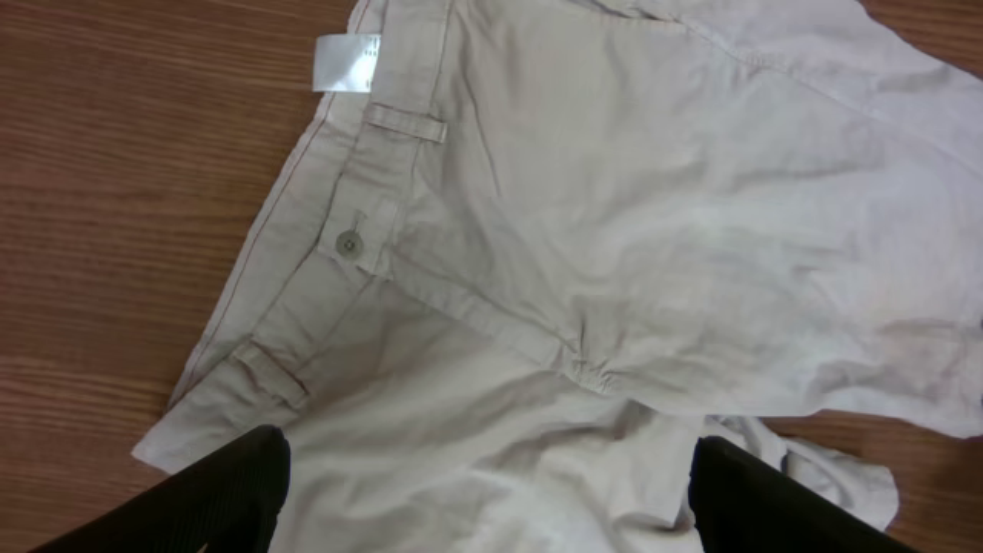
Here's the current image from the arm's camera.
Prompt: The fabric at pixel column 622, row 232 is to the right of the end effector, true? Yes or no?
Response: yes

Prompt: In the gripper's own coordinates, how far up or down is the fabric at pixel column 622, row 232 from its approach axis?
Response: down: 56 mm

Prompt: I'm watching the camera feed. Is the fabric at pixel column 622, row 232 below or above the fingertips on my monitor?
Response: above

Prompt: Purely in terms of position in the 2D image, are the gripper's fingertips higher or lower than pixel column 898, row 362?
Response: lower

